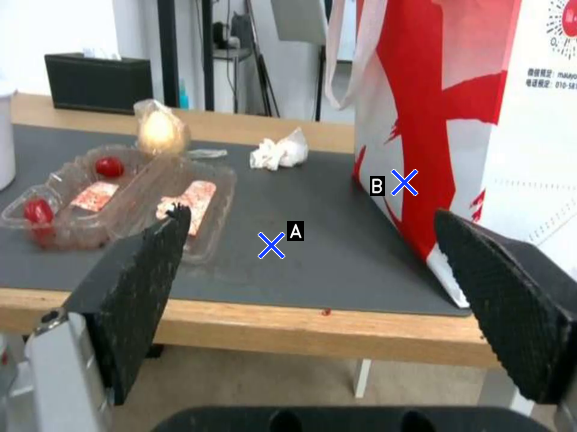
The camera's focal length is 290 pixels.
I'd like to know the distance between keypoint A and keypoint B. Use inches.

6.3 in or so.

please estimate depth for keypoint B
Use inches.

Roughly 12.7 in.

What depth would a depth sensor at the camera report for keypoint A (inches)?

13.7 in or so.

